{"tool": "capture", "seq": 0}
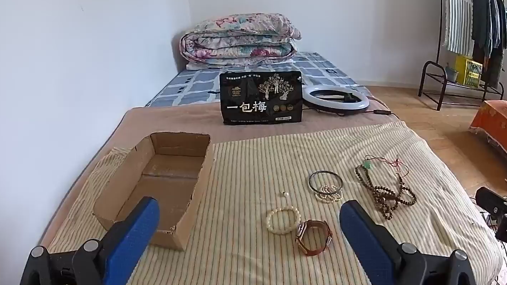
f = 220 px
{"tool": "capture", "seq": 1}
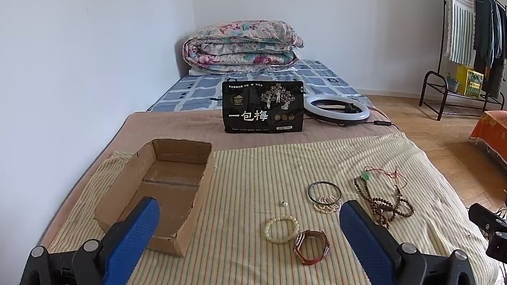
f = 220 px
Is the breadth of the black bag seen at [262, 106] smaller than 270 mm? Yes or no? Yes
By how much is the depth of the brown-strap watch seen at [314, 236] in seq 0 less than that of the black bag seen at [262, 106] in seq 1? 311 mm
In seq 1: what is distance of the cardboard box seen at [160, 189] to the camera 440 mm
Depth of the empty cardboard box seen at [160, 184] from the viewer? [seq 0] 434 mm
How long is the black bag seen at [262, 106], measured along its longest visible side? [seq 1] 238 mm
